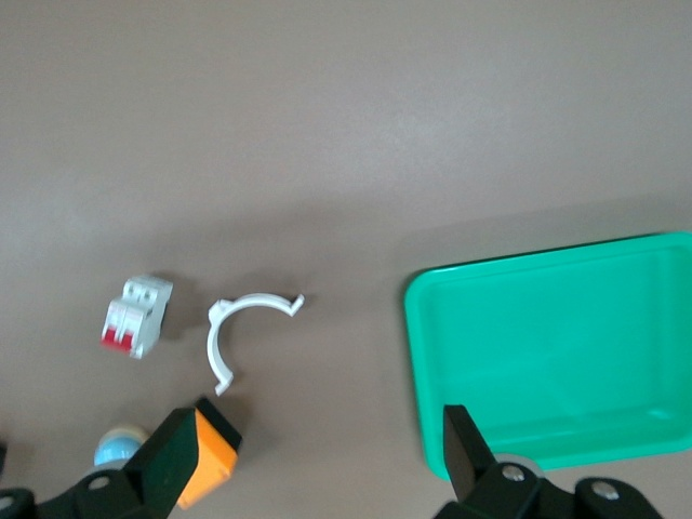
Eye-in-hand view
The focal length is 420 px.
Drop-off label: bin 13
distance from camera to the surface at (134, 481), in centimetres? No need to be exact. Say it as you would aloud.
eleven centimetres

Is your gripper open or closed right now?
Open

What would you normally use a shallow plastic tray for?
Holding or carrying small items

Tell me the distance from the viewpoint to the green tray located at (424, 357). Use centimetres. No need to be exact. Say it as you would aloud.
forty-seven centimetres

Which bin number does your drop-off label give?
The label gives bin 13.

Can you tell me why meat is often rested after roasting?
To help it keep its juices

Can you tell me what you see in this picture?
A green tray, a curved white piece and a small white block with red parts lie on a plain greyish surface, with black gripper parts along the bottom edge.

